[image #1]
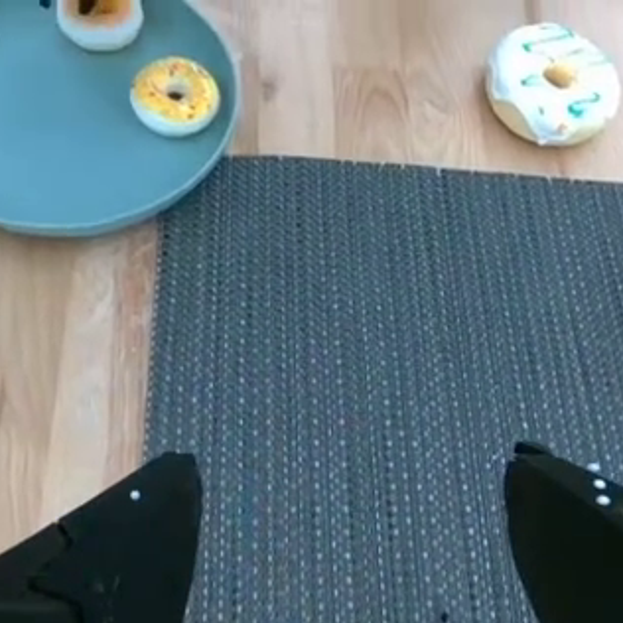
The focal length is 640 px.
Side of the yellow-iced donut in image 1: left.
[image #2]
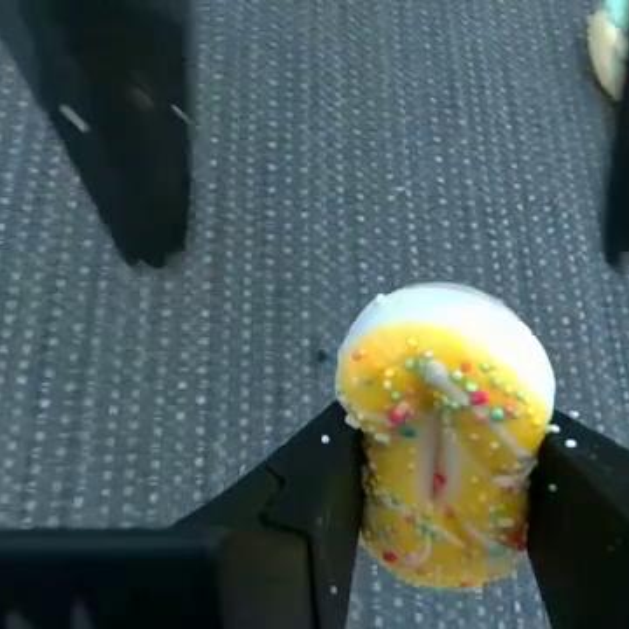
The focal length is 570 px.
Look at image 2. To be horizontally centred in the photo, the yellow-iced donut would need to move left.
